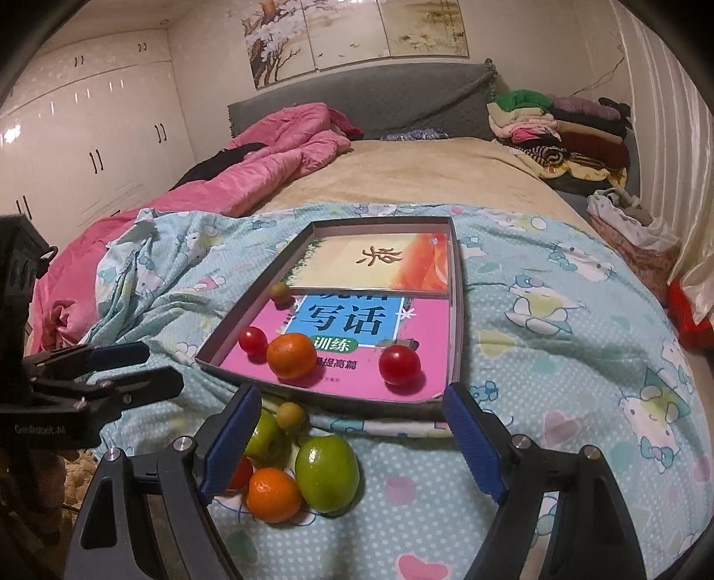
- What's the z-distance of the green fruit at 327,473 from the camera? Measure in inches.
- 5.8 inches
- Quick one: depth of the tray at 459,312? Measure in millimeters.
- 216 millimeters
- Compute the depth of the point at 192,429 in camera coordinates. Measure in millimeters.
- 202 millimeters
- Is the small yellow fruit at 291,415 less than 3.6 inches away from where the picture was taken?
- no
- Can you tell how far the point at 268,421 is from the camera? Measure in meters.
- 0.180 meters
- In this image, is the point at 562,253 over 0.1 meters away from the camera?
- yes
